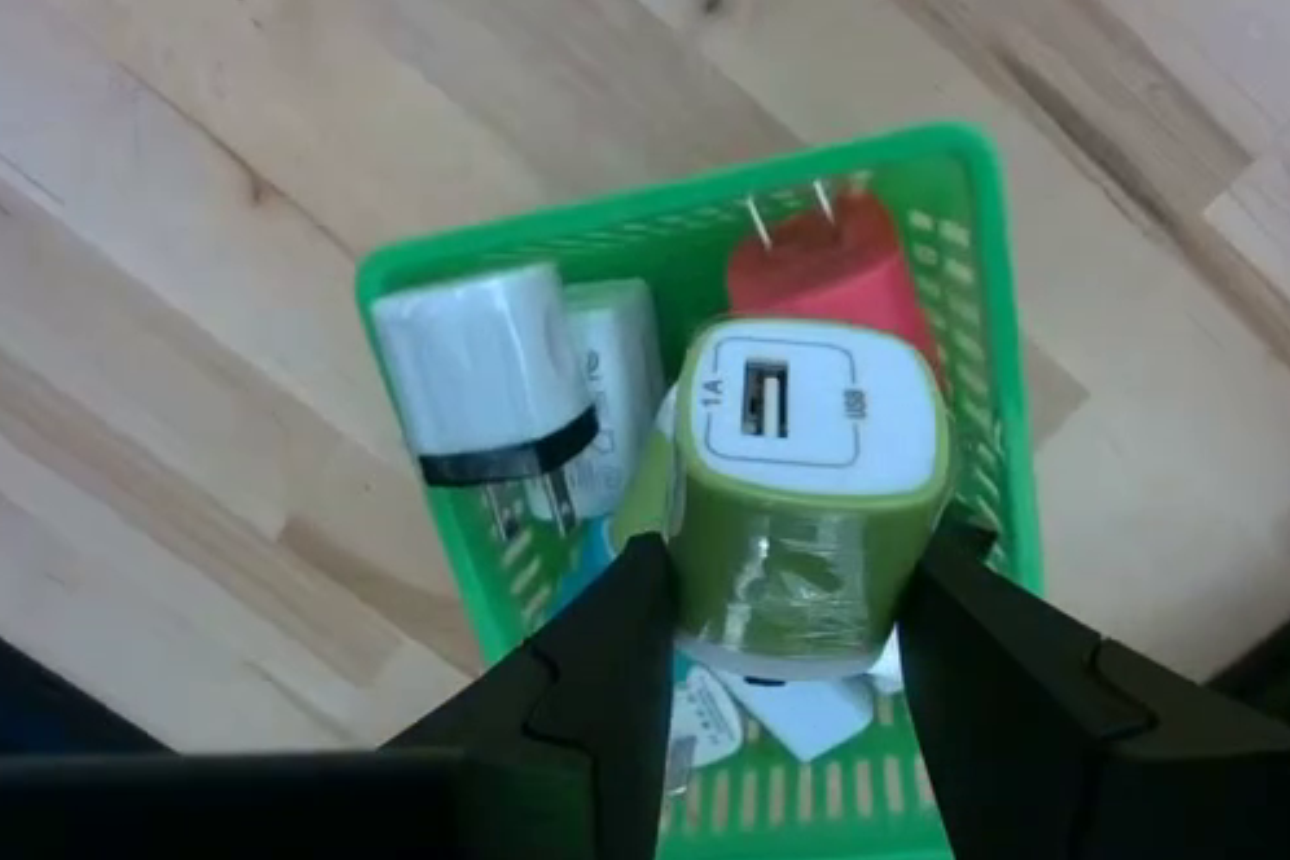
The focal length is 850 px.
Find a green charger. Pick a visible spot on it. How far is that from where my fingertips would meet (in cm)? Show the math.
Where the fingertips would meet: pixel (804, 579), depth ≈ 10.9 cm
Green charger: pixel (812, 483), depth ≈ 8.3 cm
Ahead = object depth - fingertip depth = 8.3 - 10.9 = -2.6 cm
Right of the fingertips ≈ -0.2 cm
Down from the fingertips ≈ -1.4 cm
Total distance = √(ahead² + right² + down²) = √((-2.6)² + (-0.2)² + (-1.4)²) = 3.0 cm
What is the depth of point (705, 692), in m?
0.20
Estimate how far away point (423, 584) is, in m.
0.24
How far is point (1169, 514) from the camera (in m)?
0.21
